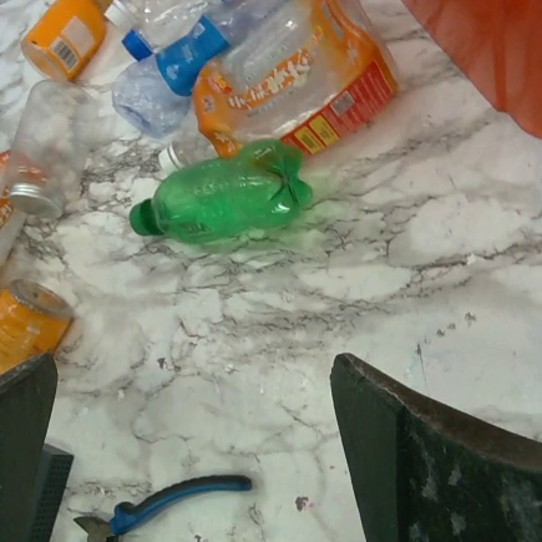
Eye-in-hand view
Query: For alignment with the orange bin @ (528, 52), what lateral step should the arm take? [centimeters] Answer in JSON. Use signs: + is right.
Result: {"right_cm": 17}
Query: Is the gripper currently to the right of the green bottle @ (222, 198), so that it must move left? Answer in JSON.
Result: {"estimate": false}
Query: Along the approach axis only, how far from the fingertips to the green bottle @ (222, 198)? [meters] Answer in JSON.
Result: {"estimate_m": 0.20}
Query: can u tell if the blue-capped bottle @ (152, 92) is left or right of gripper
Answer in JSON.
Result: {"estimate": "left"}
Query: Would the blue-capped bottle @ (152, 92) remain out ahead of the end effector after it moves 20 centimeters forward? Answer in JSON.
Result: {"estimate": true}
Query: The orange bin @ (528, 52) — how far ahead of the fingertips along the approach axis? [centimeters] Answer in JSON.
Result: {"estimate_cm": 18}
